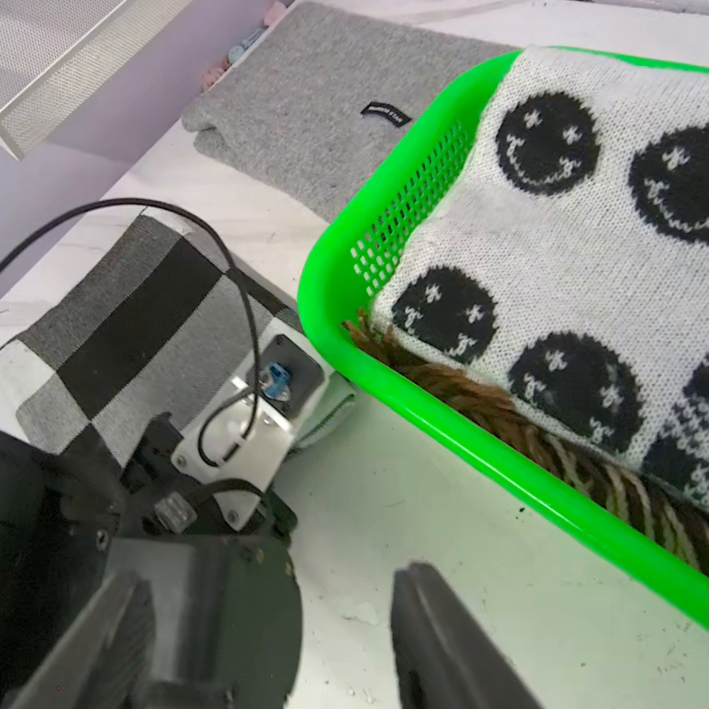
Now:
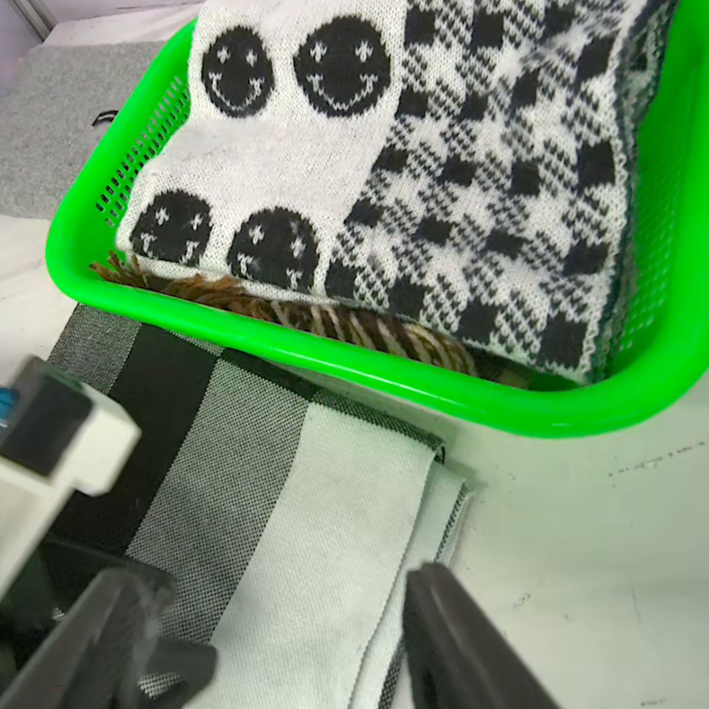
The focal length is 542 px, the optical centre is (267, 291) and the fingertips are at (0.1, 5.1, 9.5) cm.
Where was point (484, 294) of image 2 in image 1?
out of view
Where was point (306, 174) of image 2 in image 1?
[623, 301]
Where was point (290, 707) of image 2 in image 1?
out of view
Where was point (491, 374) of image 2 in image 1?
out of view
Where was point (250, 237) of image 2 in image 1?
[547, 360]
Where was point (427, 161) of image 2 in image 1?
out of view
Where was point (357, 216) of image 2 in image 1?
[703, 390]
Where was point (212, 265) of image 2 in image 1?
[486, 372]
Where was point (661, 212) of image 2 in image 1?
out of view
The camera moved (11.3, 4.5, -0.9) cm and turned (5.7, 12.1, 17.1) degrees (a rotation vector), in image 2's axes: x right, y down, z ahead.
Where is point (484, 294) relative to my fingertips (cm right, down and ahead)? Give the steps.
Match in image 1: out of view, so can't triangulate
Estimated depth ~ 25.0 cm
Right of the camera = (x - centre x) * depth / focal length = (484 - 267) * 25.0 / 542 = 10.0 cm
Down from the camera = (y - centre y) * depth / focal length = (294 - 291) * 25.0 / 542 = 0.1 cm
From the fingertips = (right, down, depth) - fingertips = (10.0, 0.1, 25.0) - (0.1, 5.1, 9.5) = (9.9, -5.0, 15.5) cm
Would closing now pinch that exact spot? no
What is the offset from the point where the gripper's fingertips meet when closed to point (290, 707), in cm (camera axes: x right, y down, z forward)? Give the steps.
Match in image 1: out of view, so can't triangulate
Estimated depth ~ 26.2 cm
Right of the camera ~ 1.1 cm
Down from the camera ~ 18.8 cm
From the fingertips = (right, down, depth) - fingertips = (1.1, 18.8, 26.2) - (0.1, 5.1, 9.5) = (1.0, 13.7, 16.7) cm
Would closing now pinch that exact spot? no
